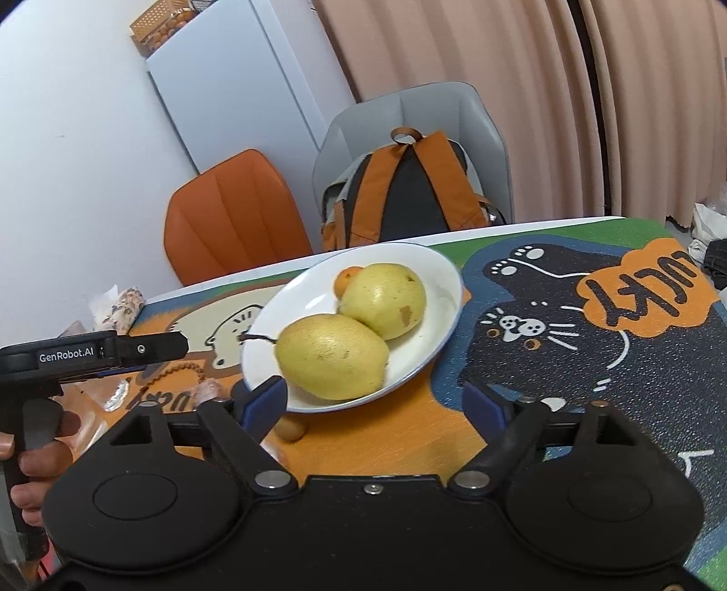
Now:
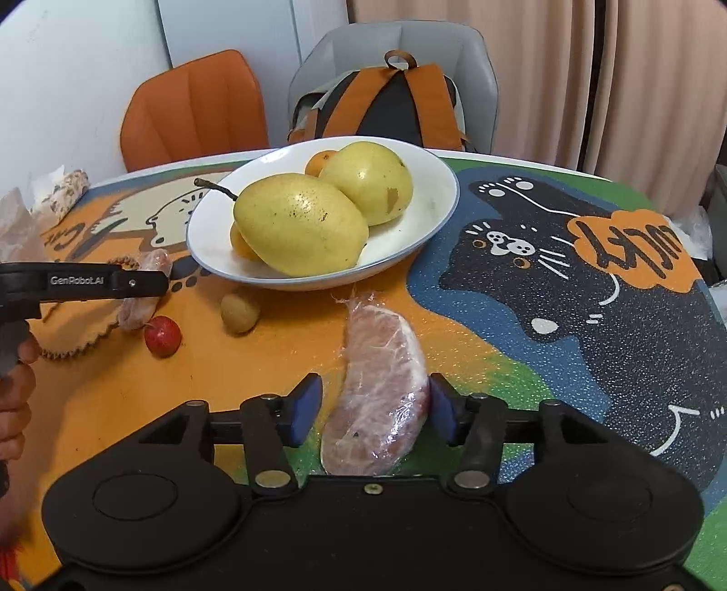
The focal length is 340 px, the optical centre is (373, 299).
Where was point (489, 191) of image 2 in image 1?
[501, 271]
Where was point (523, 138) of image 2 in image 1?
[546, 168]
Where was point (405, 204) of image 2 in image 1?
[420, 313]
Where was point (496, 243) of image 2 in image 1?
[509, 329]
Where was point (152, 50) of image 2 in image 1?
[176, 157]
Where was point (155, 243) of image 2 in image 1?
[216, 365]
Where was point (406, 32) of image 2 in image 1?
[405, 101]
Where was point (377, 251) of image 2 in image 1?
[402, 360]
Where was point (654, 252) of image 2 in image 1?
[666, 289]
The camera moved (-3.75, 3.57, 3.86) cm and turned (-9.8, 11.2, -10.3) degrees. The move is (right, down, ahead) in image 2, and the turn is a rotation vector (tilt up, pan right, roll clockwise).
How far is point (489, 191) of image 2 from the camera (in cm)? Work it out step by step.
In image 1: (501, 271)
Lens distortion: too large to triangulate
Estimated depth: about 30.1 cm
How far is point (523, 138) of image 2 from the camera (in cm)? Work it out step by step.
In image 1: (546, 168)
Lens distortion: too large to triangulate
Estimated depth: about 126.0 cm
